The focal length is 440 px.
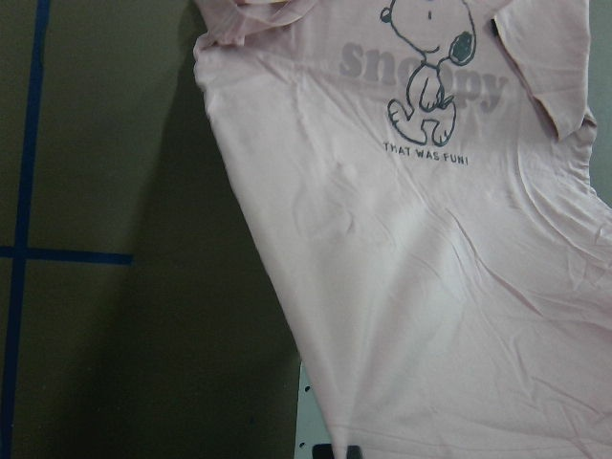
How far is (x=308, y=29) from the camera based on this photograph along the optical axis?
0.419m

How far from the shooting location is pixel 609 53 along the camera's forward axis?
56.1 cm

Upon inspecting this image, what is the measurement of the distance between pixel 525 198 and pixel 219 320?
36.7 cm

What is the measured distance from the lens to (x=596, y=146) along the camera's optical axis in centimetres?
56.2

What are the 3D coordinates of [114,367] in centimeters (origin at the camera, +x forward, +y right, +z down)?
(40.5, -17.5, 12.4)

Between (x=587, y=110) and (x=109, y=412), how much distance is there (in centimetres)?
63.1

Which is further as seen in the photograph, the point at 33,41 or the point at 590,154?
the point at 590,154

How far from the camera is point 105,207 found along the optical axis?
1.324ft

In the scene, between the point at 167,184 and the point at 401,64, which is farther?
the point at 401,64

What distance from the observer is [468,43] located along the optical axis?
490mm

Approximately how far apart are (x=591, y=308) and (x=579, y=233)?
0.097 meters

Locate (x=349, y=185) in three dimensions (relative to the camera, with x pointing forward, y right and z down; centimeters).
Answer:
(38.8, 3.8, -4.1)

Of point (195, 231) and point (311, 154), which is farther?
point (195, 231)

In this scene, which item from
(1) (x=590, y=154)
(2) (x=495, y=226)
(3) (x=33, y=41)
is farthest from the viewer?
(1) (x=590, y=154)

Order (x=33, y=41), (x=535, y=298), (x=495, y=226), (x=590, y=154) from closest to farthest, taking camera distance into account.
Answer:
(x=33, y=41) → (x=535, y=298) → (x=495, y=226) → (x=590, y=154)

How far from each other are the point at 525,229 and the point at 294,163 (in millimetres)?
285

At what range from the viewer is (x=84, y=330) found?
0.396m

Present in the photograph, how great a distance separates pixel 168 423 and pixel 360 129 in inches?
13.26

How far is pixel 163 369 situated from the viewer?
418 millimetres

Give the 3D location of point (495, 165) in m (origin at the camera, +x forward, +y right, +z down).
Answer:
(0.509, 0.216, -0.076)

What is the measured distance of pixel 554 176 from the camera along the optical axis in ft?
1.756

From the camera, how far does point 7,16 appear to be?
14.48 inches

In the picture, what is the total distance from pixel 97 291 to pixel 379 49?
0.359 m
